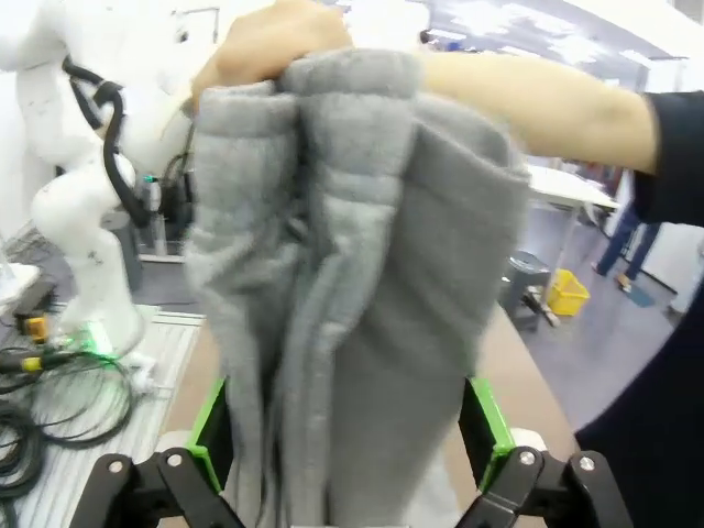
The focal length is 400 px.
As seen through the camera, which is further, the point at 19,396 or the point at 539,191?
the point at 539,191

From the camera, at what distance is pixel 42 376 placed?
0.629 metres

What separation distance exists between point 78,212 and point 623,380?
2579mm

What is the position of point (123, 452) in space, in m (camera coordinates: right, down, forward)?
(-0.389, 0.307, 0.548)

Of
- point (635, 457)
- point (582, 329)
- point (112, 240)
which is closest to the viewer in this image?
point (635, 457)

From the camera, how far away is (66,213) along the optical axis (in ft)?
1.804

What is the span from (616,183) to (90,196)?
17.448 ft

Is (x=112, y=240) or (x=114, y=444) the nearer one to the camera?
(x=114, y=444)

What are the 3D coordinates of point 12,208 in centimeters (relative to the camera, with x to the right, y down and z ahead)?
(-298.2, -56.1, 252.7)

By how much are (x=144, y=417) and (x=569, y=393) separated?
1.974 metres

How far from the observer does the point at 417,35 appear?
3959 millimetres

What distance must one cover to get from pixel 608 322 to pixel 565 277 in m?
0.486

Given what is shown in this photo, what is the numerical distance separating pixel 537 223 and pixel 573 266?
1012mm

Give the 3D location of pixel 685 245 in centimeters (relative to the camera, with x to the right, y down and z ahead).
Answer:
(311.4, -24.8, 276.5)

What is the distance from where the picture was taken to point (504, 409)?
552 mm

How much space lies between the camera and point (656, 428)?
0.366 meters

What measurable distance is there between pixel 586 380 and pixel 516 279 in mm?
717

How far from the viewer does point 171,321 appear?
0.862m

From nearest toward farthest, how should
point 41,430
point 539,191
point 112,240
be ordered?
point 41,430
point 112,240
point 539,191

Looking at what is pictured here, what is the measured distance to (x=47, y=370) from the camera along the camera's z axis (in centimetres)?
60.4

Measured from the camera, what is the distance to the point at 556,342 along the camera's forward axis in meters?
2.211

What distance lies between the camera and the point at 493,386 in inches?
23.51

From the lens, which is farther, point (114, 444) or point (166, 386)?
point (166, 386)
